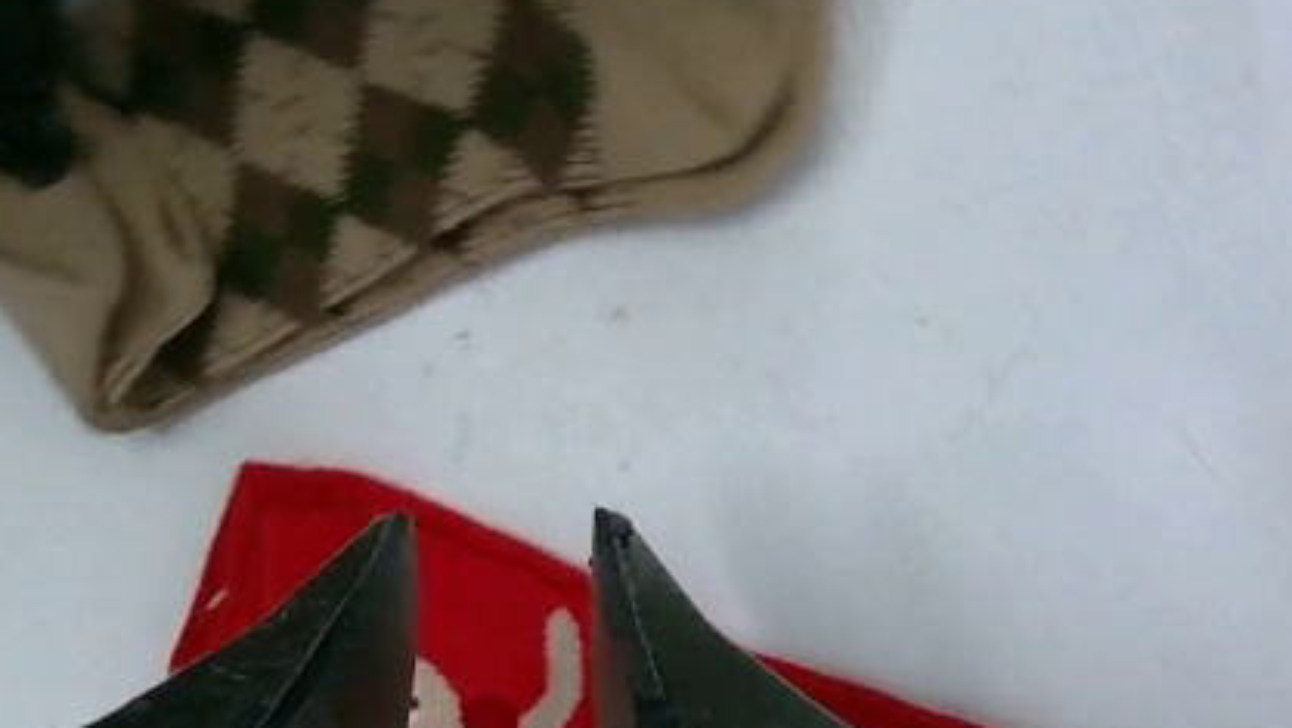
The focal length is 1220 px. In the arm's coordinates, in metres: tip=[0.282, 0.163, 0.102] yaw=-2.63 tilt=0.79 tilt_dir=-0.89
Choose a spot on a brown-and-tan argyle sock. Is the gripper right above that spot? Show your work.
Brown-and-tan argyle sock: pixel (522, 17)
Where the gripper would land: (602, 445)
Gap right in the picture ≈ -0.014 m
Gap up in the picture ≈ 0.081 m
Picture right, in the arm's axes = (cos(yaw), sin(yaw)) = (cos(-2.63), sin(-2.63)) = (-0.872, -0.490)
Picture up, in the arm's axes = (-sin(yaw), cos(yaw)) = (0.490, -0.872)
Move = gap right * picture right + gap up * picture up = -0.014 * (-0.872, -0.490) + 0.081 * (0.490, -0.872) = (0.052, -0.064) m
Target = tip + move = (0.282, 0.163) + (0.052, -0.064) = (0.334, 0.099) m
Length of the move = sqrt(0.052^2 + (-0.064)^2) = 0.082 m
Lined up (within 0.02 m)? 0.082 >= 0.02, so no
